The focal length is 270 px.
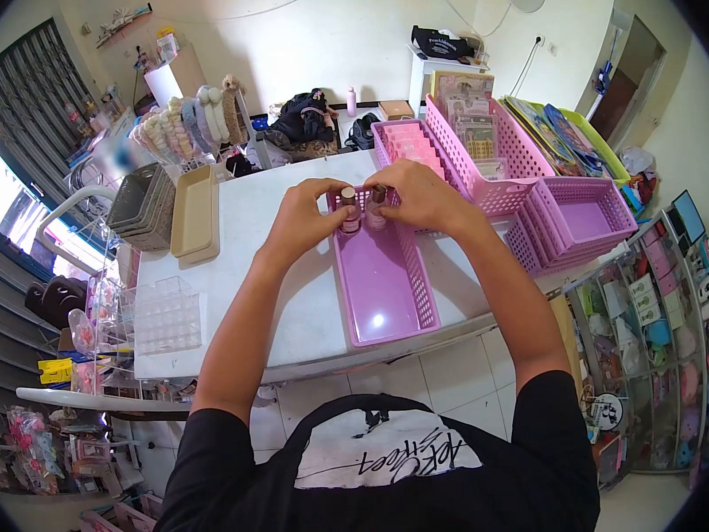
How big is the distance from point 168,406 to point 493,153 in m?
1.09

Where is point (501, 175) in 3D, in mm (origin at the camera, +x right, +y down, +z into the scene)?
(294, -176, 465)

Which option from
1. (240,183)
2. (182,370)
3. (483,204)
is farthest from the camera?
(240,183)

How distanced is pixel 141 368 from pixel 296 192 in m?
0.42

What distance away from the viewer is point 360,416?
372 mm

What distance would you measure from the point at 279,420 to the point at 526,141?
5.078 feet

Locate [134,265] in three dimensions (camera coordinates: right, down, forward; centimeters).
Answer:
(-55.7, 0.2, 53.0)

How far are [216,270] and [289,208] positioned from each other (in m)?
0.20

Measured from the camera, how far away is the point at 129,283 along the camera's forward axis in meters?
0.49

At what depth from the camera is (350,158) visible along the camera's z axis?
0.55 metres

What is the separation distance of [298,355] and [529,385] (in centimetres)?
33.2

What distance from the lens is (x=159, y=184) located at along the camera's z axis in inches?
15.83

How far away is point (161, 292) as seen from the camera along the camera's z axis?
35.3 cm

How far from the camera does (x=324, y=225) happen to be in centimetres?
36.0

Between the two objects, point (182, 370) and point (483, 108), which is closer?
point (182, 370)

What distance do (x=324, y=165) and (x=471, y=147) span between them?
0.30m

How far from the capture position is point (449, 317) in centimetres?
41.0

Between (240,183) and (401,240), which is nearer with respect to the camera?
(401,240)

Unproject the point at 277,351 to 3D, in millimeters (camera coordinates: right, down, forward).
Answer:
(-115, 129, 388)

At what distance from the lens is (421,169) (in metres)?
0.33

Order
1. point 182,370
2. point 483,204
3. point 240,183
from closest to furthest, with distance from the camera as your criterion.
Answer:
1. point 182,370
2. point 483,204
3. point 240,183

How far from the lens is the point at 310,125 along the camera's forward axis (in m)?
1.98
